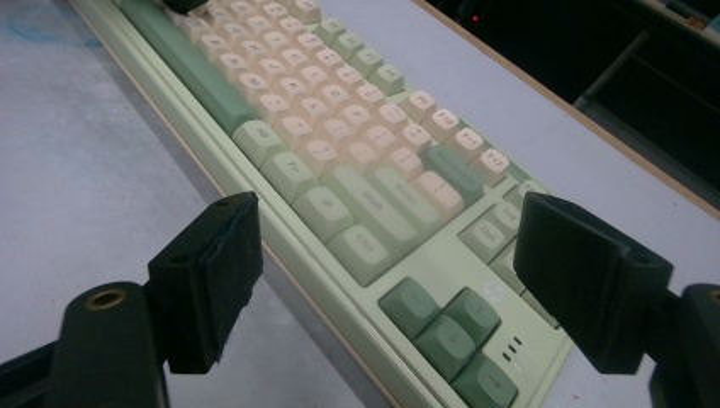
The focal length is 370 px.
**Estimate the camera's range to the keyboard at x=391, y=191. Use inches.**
I'd say 6.8 inches.

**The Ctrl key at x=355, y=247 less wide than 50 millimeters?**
Yes

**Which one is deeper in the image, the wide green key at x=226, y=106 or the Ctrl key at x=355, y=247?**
The more distant is the wide green key.

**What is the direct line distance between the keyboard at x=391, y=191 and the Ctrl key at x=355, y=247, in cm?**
That's roughly 3.8 centimeters.

